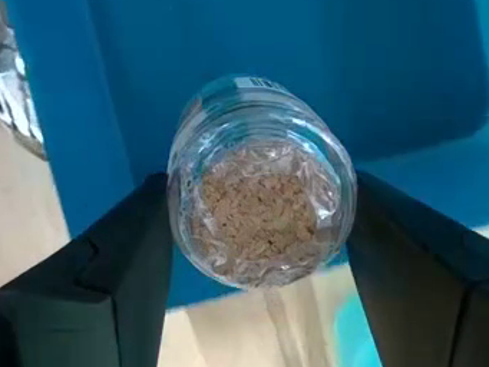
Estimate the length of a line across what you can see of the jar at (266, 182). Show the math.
Actual span ~ 3.6 cm
Edge pixels: (168, 182), (354, 182)
Apparent span = 354 - 168 = 186 px
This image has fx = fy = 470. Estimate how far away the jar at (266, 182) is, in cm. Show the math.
Distance = focal length * actual span / apparent span = 470 * 3.6 / 186 = 9.1 cm
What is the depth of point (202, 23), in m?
0.197
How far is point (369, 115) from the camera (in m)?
0.206
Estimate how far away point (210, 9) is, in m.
0.197
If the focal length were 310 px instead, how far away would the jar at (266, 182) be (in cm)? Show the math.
Distance = focal length * actual span / apparent span = 310 * 3.6 / 186 = 6.0 cm
